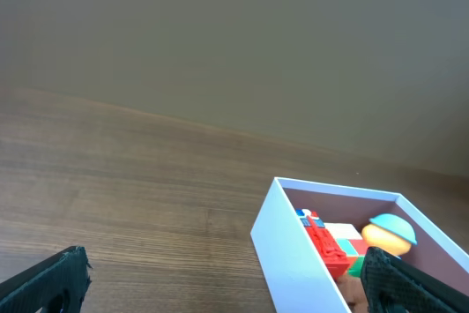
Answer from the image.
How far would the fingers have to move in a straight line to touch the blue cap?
about 313 millimeters

